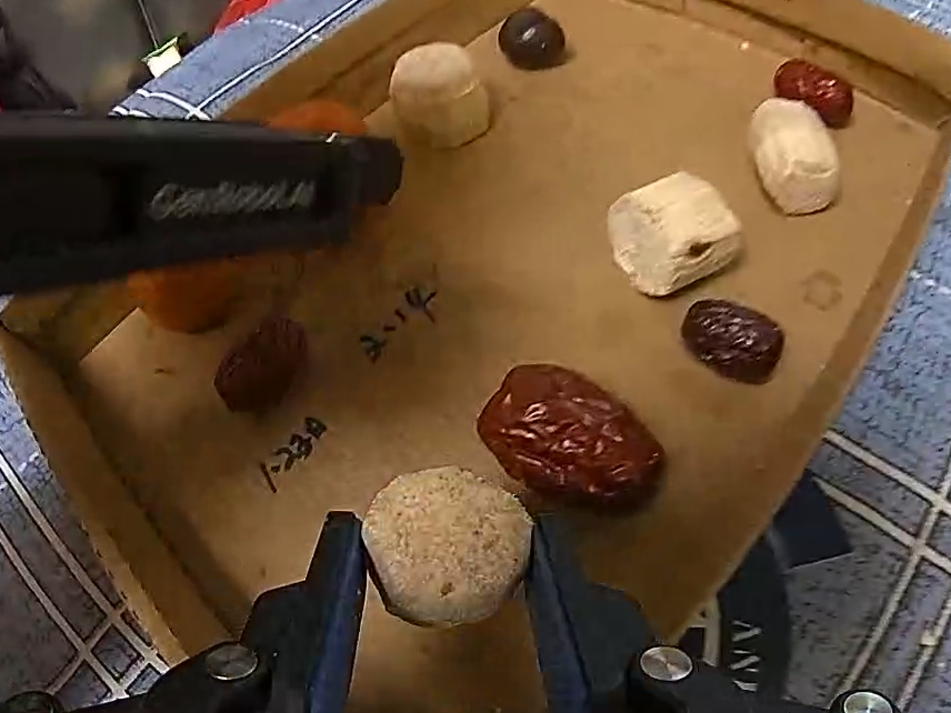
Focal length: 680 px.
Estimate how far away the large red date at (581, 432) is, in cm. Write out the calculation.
Actual size ≈ 2.9 cm
Edge pixels: (535, 496), (610, 393)
Size in the image = sqrt((610 - 535)^2 + (496 - 393)^2) = 127 px
Depth = focal length * actual size / size in the image = 680 * 2.9 / 127 = 15.5 cm
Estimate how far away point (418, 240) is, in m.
0.216
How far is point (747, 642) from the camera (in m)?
0.135
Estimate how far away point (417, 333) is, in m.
0.195
